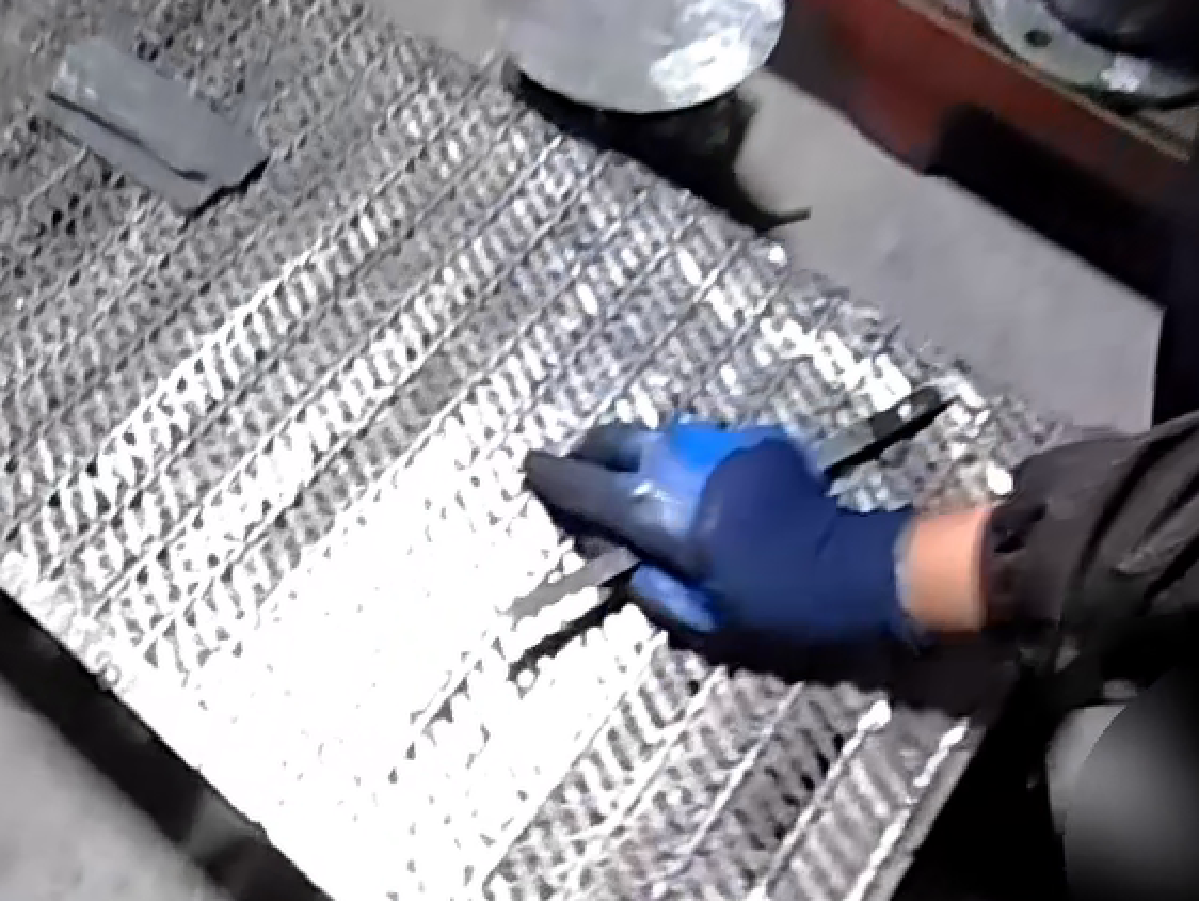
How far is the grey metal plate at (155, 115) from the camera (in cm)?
69.9
